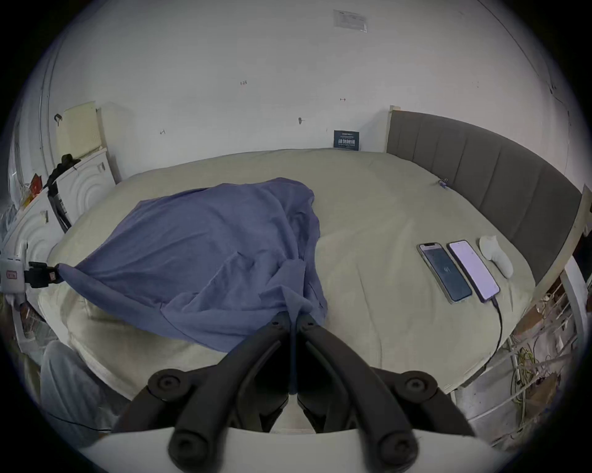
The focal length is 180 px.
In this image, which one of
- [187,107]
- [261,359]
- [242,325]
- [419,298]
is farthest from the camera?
[187,107]

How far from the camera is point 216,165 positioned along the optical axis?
78.0 centimetres

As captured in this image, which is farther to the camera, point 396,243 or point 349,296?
point 396,243

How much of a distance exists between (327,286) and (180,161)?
4.321ft

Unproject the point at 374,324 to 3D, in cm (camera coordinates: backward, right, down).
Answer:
(-20.0, 10.4, 11.7)

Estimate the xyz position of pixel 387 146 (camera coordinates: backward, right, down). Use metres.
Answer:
(-0.937, 0.588, -0.585)

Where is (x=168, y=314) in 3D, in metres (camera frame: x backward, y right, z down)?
(-0.152, -0.145, 0.089)

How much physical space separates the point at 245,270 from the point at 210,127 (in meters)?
1.131

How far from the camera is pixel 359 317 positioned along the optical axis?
21.1cm

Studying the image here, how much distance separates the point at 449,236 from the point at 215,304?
0.476m

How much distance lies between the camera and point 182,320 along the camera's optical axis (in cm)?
15.1

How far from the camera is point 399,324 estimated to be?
19.5cm

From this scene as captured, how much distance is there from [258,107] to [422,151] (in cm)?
93.8

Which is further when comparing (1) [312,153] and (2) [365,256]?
(1) [312,153]

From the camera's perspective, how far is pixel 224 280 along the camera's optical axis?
194 mm

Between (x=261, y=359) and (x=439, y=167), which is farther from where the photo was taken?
(x=439, y=167)

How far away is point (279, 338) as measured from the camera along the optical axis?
2.95 inches

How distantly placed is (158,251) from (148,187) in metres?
0.745

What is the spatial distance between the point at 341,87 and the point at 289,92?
326 mm

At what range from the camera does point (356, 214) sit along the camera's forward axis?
385mm

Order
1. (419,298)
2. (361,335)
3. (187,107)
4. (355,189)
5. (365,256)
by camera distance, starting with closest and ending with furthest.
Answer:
1. (361,335)
2. (419,298)
3. (365,256)
4. (355,189)
5. (187,107)

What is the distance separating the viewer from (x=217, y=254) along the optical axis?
22.6 centimetres

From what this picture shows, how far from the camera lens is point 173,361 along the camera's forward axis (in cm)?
13.6
